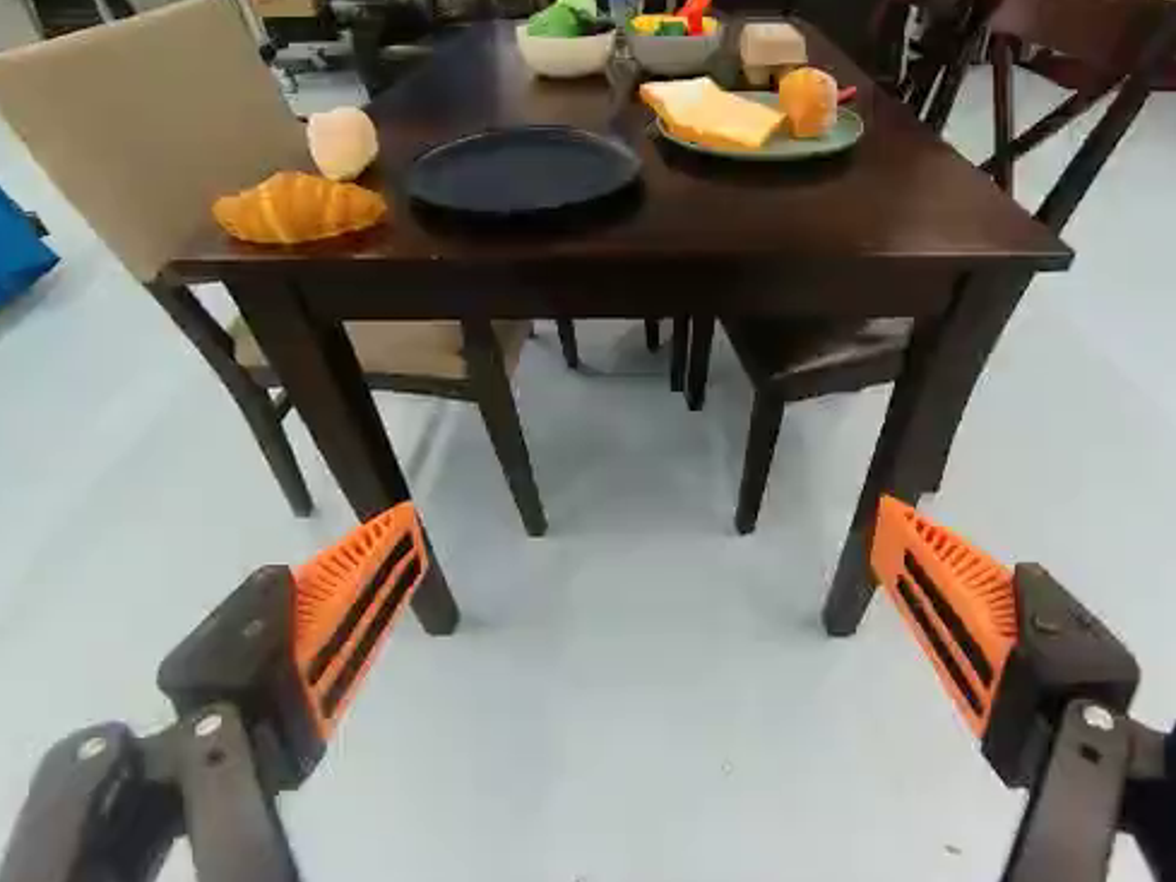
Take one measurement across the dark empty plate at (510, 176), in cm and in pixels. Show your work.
Real size ≈ 24.8 cm
Edges: (405, 176), (640, 176)
Apparent size = 640 - 405 = 235 px
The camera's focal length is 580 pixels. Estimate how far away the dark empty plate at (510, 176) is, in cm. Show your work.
Distance from the camera = focal length * real size / apparent size = 580 * 24.8 / 235 = 61.2 cm
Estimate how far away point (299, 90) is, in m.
3.769
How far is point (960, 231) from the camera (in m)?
0.526
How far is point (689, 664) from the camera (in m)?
0.966
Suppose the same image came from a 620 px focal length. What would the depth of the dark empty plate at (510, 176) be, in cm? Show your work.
Distance from the camera = focal length * real size / apparent size = 620 * 24.8 / 235 = 65.4 cm
